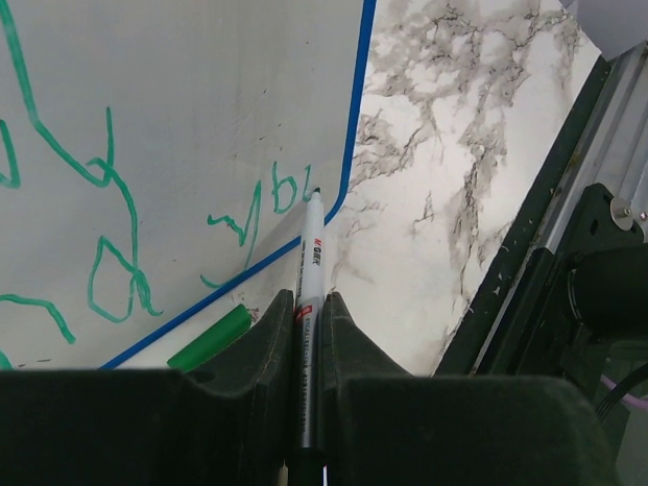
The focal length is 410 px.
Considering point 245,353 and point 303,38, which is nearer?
point 245,353

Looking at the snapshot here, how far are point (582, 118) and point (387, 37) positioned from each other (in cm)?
22.9

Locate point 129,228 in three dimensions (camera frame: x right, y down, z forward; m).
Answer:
(-0.061, -0.004, 0.130)

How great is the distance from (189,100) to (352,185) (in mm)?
142

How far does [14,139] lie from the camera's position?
0.091 metres

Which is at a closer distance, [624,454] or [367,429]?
[367,429]

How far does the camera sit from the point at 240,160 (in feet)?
0.482

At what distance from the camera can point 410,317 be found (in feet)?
0.800

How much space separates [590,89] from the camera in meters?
0.400

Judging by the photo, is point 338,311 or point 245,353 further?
point 338,311

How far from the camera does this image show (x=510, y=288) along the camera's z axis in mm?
306

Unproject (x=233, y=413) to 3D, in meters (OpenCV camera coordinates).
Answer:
(-0.010, 0.019, 0.044)

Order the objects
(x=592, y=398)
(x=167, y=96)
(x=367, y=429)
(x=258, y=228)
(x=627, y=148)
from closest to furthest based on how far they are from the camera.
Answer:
(x=367, y=429) < (x=167, y=96) < (x=258, y=228) < (x=592, y=398) < (x=627, y=148)

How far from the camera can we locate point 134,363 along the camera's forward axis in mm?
180

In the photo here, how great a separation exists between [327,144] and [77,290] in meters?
0.113

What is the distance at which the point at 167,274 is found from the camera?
0.158m

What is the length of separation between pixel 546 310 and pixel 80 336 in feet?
0.911

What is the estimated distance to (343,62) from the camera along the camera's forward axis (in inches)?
6.16

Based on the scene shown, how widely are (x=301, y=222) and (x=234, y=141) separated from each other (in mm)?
77

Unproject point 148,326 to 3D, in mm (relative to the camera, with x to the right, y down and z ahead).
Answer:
(-73, 35, 171)

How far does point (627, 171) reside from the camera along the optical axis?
14.72 inches

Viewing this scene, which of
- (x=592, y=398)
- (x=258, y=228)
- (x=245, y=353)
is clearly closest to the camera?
(x=245, y=353)

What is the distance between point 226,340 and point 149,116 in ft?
0.368
